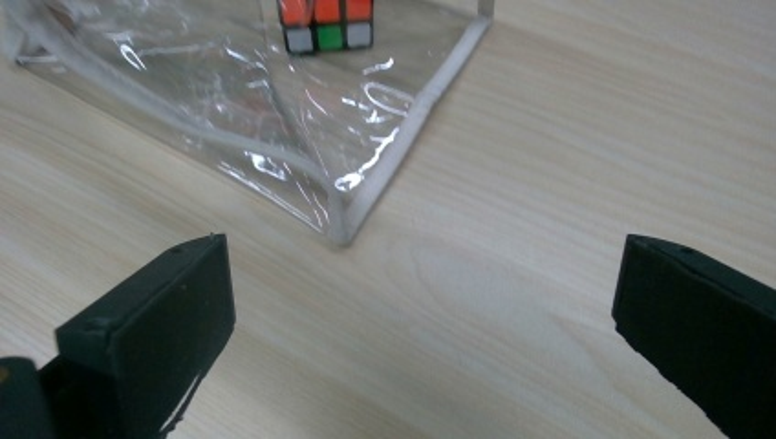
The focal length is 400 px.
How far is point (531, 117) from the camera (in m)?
0.238
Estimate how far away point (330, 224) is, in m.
0.198
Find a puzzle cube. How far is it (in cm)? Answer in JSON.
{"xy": [326, 24], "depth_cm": 24.4}
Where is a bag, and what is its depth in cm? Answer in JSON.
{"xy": [302, 123], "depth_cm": 23.0}
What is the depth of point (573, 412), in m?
0.162
